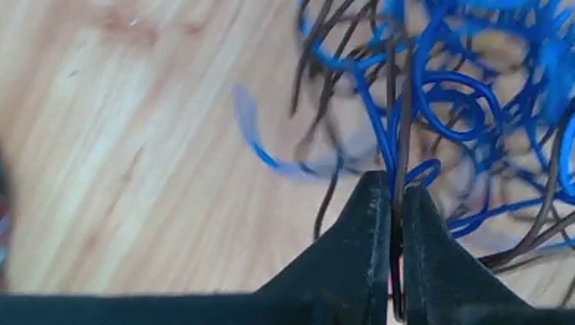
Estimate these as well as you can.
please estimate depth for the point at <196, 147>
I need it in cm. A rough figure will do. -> Around 29 cm.
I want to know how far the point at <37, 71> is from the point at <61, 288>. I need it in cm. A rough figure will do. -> That's roughly 11 cm.
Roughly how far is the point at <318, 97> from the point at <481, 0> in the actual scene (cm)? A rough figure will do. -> Just about 8 cm.
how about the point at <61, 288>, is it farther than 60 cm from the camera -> nope
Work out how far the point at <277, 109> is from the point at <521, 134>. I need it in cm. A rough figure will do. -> I'd say 10 cm.
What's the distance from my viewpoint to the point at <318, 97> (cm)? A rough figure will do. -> It's roughly 27 cm from the lens.
